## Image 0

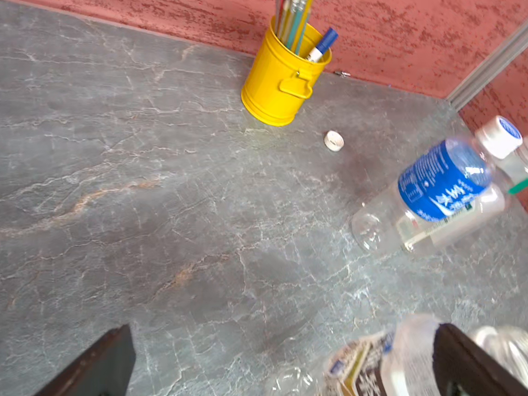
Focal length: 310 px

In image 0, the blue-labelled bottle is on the right.
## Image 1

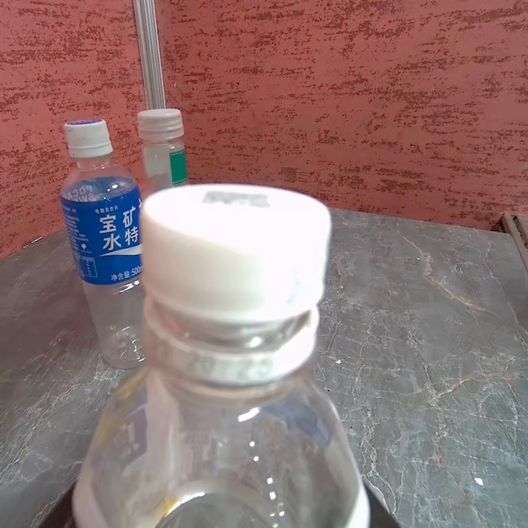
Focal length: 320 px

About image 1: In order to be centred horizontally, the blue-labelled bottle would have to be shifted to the right.
